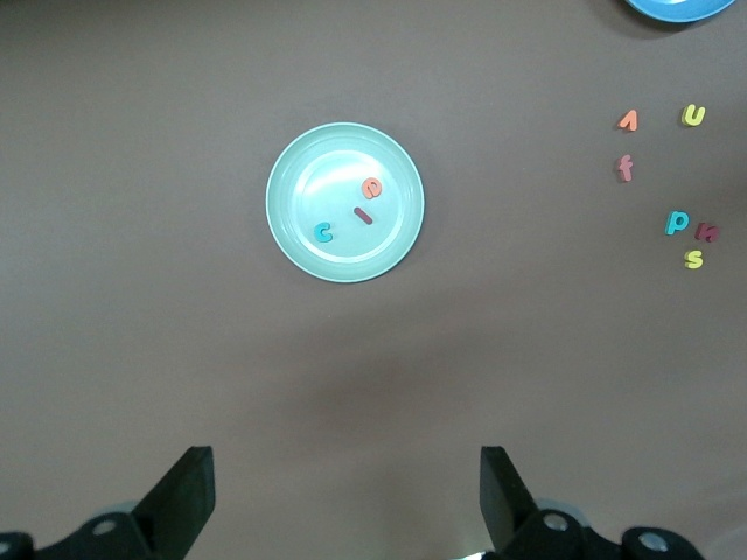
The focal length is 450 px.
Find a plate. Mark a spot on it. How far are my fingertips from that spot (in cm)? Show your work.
Where the fingertips would meet: pixel (348, 456), depth ≈ 16.4 cm
Plate: pixel (346, 201), depth ≈ 58.4 cm
Forward = object depth − fingertip depth = 58.4 − 16.4 = 42.0 cm
Right of the fingertips ≈ -3.0 cm
Down from the fingertips ≈ -17.1 cm
Total distance = √(forward² + right² + down²) = √(42.0² + (-3.0)² + (-17.1)²) = 45.4 cm
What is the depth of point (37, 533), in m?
0.651
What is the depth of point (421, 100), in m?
0.572
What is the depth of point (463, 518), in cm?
66.4
